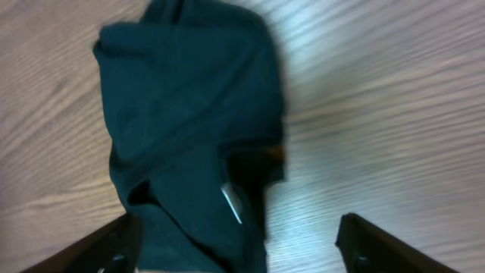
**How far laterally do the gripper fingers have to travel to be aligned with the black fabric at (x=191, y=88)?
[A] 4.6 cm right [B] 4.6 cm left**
B

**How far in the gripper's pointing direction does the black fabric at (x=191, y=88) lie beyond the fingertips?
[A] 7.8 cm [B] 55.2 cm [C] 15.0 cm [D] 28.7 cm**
C

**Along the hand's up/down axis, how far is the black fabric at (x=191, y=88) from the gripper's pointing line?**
1.7 cm up

